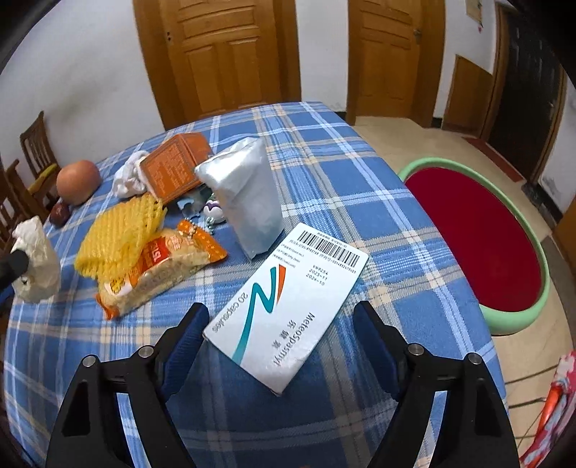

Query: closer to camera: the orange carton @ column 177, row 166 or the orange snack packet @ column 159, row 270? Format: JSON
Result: {"result": "orange snack packet"}
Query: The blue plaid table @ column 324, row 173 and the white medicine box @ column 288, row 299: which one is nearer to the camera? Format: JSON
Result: {"result": "white medicine box"}
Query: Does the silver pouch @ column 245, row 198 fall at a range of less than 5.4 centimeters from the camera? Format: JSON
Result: {"result": false}
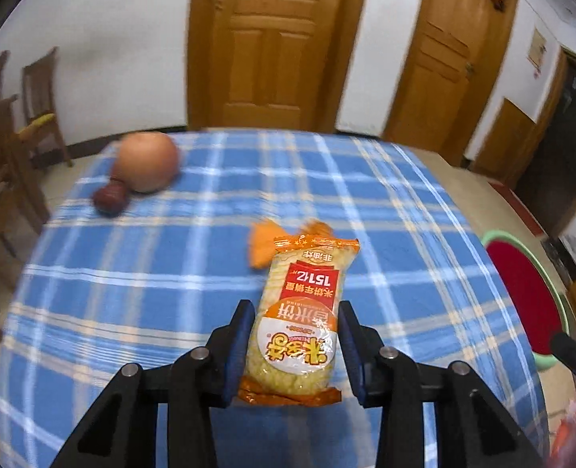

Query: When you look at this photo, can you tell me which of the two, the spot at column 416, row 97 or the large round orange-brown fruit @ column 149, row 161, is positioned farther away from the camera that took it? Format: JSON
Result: {"result": "spot at column 416, row 97"}
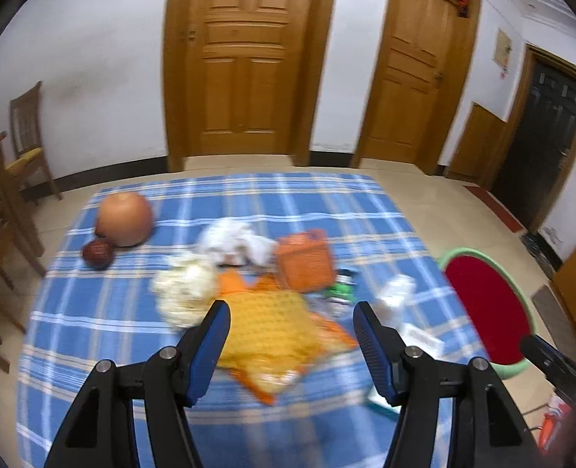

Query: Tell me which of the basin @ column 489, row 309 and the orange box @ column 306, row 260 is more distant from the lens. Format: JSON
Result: {"result": "basin"}
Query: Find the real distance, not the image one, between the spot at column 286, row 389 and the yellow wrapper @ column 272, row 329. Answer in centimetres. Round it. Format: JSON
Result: {"result_cm": 6}
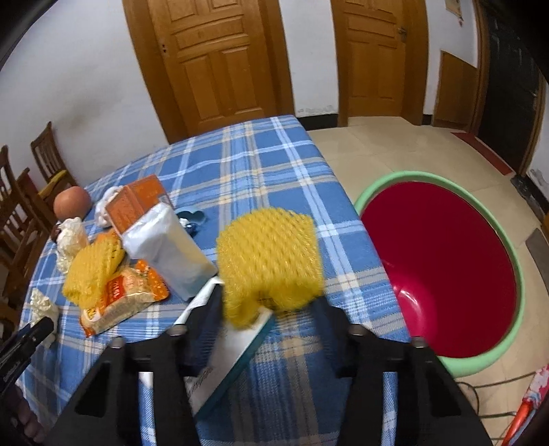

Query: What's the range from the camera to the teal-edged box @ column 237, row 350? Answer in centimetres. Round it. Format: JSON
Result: {"result_cm": 10}
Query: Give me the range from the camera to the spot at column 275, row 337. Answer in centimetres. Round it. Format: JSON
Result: {"result_cm": 12}
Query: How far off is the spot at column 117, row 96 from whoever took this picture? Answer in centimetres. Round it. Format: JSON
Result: {"result_cm": 96}
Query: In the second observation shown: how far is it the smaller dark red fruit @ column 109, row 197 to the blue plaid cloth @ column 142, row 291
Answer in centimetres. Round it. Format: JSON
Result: {"result_cm": 11}
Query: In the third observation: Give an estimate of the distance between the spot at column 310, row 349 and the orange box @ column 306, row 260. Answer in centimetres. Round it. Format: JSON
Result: {"result_cm": 8}
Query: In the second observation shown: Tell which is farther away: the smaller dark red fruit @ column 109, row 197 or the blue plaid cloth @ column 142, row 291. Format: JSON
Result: {"result": "smaller dark red fruit"}
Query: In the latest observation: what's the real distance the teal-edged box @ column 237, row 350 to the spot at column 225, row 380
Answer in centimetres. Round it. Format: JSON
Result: {"result_cm": 2}
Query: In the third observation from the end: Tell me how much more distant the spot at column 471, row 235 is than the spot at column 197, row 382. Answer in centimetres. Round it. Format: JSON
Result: {"result_cm": 20}
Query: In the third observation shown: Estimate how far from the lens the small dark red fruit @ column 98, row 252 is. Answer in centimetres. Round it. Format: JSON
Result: {"result_cm": 22}
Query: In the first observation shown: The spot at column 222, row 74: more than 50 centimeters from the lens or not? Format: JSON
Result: {"result": true}
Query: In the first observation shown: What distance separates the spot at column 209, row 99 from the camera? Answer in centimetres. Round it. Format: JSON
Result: {"result_cm": 135}
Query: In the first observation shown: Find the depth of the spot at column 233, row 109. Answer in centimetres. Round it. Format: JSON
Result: {"result_cm": 146}
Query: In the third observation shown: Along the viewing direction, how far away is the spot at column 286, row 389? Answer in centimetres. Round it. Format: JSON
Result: {"result_cm": 17}
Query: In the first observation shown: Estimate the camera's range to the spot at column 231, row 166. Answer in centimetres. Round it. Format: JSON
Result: {"result_cm": 10}
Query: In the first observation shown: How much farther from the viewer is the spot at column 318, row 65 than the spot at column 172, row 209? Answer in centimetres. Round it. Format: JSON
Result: {"result_cm": 92}
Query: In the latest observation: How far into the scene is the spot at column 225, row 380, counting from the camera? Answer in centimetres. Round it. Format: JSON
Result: {"result_cm": 10}
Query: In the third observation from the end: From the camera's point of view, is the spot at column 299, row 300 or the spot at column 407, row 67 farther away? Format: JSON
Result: {"result": "spot at column 407, row 67"}
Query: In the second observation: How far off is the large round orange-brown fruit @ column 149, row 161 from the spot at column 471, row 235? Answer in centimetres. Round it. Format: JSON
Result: {"result_cm": 39}
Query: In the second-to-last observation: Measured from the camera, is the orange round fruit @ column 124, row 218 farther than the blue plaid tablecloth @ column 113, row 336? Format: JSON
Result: {"result": true}
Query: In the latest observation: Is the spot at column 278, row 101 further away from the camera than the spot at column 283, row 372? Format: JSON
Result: {"result": true}
